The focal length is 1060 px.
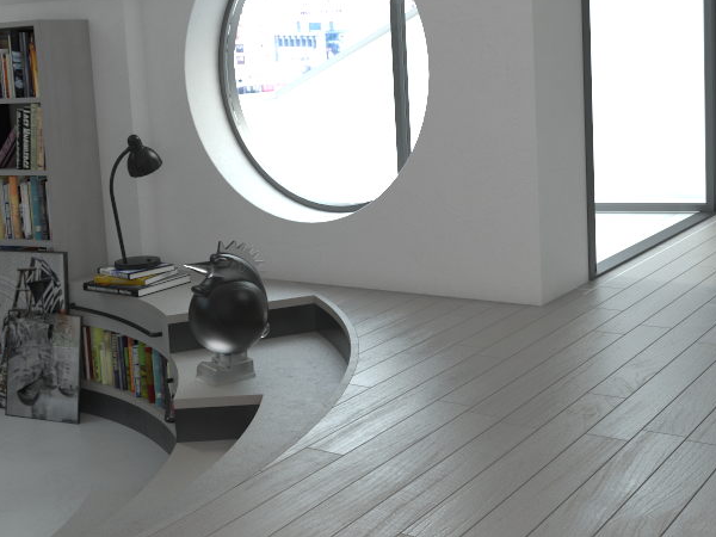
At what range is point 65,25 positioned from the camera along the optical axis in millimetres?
5438

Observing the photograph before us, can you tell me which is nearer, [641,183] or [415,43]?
[641,183]

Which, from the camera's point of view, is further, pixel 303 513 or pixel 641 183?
pixel 641 183

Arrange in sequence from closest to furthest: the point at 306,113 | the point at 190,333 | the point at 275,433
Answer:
the point at 275,433, the point at 190,333, the point at 306,113

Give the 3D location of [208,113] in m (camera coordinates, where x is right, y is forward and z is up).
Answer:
(-0.79, 5.55, 0.82)

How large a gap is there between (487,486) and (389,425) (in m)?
0.53

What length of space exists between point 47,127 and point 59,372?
1267 millimetres

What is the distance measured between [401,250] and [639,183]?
2416 cm

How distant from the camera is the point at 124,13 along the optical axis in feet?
17.8

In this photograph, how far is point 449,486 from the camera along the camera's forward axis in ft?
9.02

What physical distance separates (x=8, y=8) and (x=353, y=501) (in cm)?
417

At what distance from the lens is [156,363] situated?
508 cm

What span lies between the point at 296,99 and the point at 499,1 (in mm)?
21120

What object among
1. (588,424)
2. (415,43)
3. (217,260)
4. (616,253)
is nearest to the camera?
(588,424)

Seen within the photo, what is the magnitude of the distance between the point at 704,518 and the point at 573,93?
8.43ft

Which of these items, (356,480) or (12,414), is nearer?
(356,480)

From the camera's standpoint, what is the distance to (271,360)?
455 cm

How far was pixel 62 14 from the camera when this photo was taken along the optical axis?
5.65 metres

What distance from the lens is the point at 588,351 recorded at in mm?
3841

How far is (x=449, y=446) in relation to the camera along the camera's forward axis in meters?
3.01

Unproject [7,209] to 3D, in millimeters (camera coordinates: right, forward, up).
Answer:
(-1889, 5698, 320)

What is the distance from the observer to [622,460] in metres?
2.86

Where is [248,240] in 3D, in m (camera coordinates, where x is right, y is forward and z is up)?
(-0.56, 5.40, 0.14)
